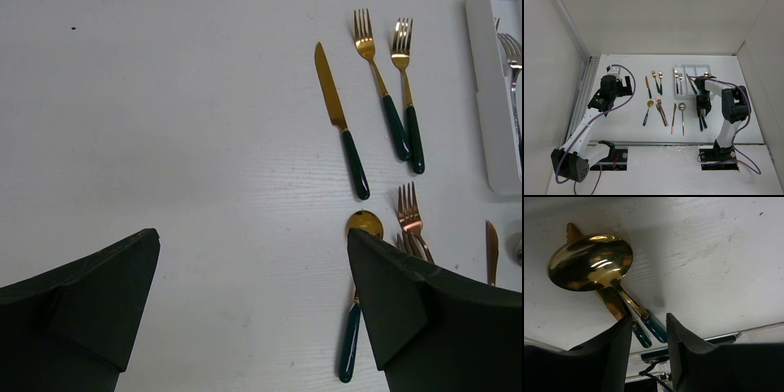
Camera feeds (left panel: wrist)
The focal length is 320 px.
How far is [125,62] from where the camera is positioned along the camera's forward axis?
35.2 cm

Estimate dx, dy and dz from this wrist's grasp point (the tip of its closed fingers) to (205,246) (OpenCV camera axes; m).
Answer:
(-0.055, 0.032, 0.186)

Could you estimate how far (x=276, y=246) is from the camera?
0.345 metres

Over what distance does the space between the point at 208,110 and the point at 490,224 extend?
0.361m

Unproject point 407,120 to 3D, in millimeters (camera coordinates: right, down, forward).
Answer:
(174, -96, 381)

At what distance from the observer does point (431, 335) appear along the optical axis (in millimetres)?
77

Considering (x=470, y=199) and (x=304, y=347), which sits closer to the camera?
(x=304, y=347)

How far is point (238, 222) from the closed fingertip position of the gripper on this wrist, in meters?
0.195

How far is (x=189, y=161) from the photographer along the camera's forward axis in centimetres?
34.6

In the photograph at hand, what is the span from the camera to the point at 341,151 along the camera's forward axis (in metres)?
0.370

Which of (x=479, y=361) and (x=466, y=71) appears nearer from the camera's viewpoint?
(x=479, y=361)

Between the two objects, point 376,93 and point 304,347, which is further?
point 376,93

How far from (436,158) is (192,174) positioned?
29.0cm

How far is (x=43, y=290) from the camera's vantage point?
7.9 cm

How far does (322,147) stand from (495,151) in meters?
0.209

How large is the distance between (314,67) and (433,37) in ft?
0.558

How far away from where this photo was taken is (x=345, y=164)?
369 mm

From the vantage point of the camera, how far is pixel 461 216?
37.9 cm

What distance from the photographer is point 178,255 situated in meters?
0.330

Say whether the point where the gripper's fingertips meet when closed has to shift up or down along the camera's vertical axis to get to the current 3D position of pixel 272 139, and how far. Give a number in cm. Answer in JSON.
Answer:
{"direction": "up", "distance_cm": 8.4}

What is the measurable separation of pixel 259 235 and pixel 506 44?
1.322 ft

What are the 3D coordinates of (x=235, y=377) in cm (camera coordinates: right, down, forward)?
(-2.8, 17.8, 32.1)

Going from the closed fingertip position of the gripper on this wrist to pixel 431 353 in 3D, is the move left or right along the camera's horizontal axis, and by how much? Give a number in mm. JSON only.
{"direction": "right", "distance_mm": 47}

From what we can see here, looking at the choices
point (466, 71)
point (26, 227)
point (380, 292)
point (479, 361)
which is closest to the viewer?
point (479, 361)

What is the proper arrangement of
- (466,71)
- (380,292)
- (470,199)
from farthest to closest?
1. (466,71)
2. (470,199)
3. (380,292)

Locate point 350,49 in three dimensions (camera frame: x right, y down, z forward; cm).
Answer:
(10.7, -18.6, 39.1)

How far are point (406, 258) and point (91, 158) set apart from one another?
0.329 meters
